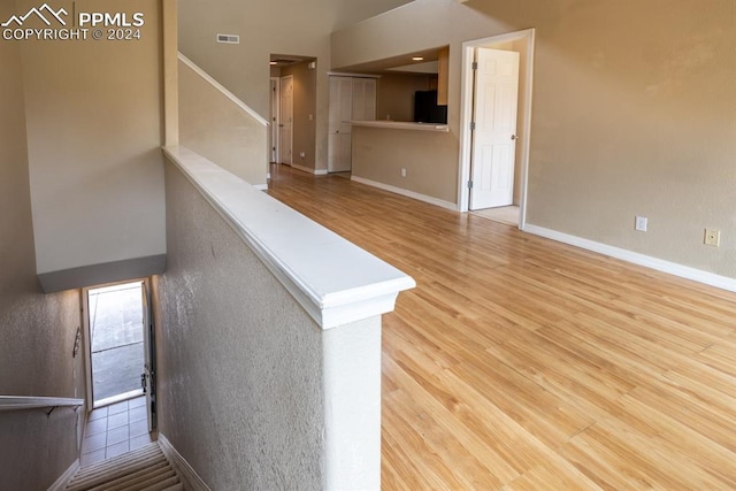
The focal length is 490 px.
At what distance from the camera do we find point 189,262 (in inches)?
108

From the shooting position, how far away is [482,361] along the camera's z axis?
2445mm

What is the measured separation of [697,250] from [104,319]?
9924mm

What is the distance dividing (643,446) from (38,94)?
13.6 ft

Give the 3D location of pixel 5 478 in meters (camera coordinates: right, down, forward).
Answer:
(-2.04, 1.31, 2.74)

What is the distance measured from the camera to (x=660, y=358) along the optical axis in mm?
2471

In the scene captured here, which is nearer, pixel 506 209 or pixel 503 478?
pixel 503 478

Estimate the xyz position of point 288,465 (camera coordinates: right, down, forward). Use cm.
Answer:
(-20, 55, 123)

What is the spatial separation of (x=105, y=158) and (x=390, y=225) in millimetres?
2798

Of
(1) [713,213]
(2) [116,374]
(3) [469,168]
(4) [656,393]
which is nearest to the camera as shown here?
(4) [656,393]

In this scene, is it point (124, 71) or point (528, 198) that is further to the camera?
point (528, 198)

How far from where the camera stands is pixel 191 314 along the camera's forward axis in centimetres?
266

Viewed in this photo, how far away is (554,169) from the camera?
15.5 feet

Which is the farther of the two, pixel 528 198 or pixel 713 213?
pixel 528 198

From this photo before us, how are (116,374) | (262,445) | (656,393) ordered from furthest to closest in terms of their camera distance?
1. (116,374)
2. (656,393)
3. (262,445)

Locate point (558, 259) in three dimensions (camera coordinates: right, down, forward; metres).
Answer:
(1.62, 0.12, 4.16)

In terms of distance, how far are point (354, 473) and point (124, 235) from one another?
3.53m

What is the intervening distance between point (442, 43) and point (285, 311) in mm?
5727

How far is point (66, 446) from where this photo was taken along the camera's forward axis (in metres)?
4.75

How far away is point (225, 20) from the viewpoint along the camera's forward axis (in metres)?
8.31

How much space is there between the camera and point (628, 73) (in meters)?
3.94

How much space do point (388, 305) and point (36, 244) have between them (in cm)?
365

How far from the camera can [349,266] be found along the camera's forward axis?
1.00m
